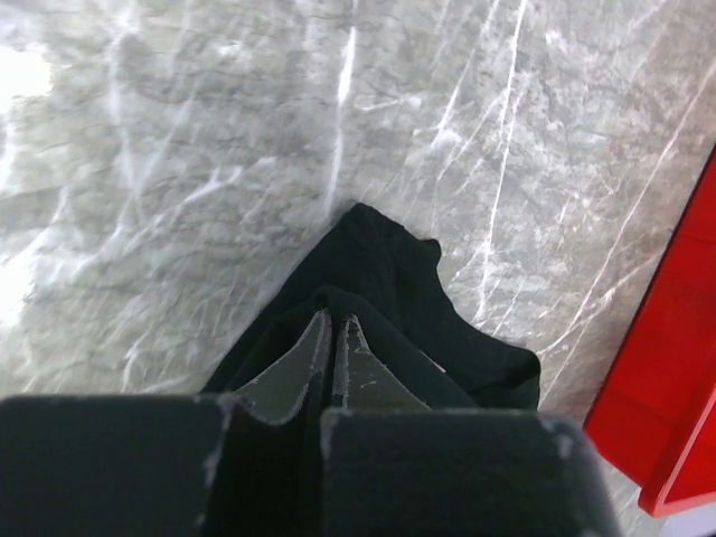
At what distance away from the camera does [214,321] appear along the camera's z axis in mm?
200

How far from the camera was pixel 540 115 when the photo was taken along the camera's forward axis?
0.26 metres

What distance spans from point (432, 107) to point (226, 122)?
102 mm

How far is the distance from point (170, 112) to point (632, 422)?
1.333 ft

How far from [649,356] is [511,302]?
16.3 cm

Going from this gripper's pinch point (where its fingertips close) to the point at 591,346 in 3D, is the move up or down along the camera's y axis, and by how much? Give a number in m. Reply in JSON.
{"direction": "down", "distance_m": 0.045}

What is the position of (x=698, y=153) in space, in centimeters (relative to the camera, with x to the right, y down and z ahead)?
(27.5, -9.5, 34.8)

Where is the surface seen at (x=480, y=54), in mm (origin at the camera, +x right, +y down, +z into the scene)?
(64, -111, 222)

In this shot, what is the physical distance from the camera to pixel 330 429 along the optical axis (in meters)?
0.03

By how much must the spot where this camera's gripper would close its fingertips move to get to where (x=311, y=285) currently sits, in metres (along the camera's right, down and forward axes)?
(-0.016, -0.011, 0.061)

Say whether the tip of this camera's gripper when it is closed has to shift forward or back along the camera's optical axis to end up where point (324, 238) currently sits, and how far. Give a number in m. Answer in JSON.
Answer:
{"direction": "forward", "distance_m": 0.063}

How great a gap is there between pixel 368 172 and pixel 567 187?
0.497 ft

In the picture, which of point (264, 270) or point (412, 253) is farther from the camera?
point (412, 253)

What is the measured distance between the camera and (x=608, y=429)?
38.0 cm

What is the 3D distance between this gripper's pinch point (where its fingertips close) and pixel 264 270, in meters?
0.07

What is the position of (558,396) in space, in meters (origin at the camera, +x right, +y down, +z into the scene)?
(0.170, 0.105, 0.365)

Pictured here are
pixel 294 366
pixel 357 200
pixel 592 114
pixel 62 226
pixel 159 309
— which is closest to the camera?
pixel 294 366

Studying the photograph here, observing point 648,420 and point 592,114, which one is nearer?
point 592,114

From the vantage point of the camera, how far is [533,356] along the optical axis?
310mm

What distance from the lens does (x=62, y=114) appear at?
15.0 centimetres

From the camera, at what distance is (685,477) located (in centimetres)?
39.8

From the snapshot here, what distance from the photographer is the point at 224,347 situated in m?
0.21

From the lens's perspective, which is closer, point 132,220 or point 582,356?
point 132,220

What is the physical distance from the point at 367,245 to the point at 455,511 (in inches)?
7.45

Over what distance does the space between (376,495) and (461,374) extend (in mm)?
267

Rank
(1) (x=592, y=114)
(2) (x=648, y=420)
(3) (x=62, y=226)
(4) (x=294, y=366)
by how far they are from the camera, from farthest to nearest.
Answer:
(2) (x=648, y=420) > (1) (x=592, y=114) > (3) (x=62, y=226) > (4) (x=294, y=366)

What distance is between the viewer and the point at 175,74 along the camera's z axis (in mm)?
162
